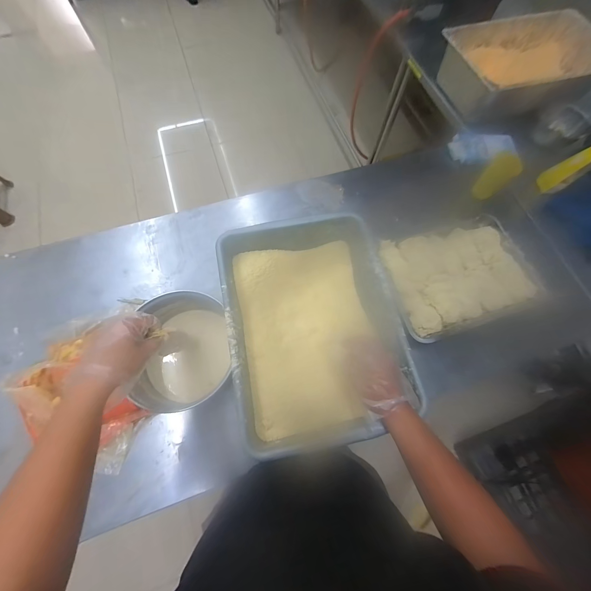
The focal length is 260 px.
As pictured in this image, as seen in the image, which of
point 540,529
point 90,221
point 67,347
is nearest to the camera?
point 67,347

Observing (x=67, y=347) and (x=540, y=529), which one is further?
(x=540, y=529)

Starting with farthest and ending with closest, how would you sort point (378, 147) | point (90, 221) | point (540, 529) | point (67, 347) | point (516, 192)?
point (90, 221)
point (378, 147)
point (540, 529)
point (516, 192)
point (67, 347)

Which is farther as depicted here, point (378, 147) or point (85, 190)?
point (85, 190)

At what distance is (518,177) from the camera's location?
842 mm

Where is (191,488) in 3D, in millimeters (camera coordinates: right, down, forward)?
(-215, 400, 549)

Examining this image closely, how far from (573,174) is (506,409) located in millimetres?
1027

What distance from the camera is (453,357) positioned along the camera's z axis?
1.339 meters

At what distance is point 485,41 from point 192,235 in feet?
4.042

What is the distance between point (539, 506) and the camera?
1116 mm

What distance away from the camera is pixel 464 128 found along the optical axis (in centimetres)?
95.4

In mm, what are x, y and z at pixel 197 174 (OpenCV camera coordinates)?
(-787, -974, 2129)

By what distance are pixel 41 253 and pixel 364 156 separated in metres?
1.820

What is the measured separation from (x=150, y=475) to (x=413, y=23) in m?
1.843

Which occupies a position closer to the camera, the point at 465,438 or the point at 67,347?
the point at 67,347

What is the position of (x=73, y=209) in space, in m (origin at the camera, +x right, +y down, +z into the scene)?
(-1.628, -0.631, 1.937)

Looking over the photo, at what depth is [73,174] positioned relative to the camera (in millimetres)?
2145

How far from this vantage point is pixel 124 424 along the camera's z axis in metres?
0.556

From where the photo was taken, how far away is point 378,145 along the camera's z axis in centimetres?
152.4

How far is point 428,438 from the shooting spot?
0.403 m

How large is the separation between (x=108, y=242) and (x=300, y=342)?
2.046 feet

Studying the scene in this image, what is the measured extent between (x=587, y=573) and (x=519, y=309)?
123.2 centimetres

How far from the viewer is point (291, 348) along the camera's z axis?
592 mm
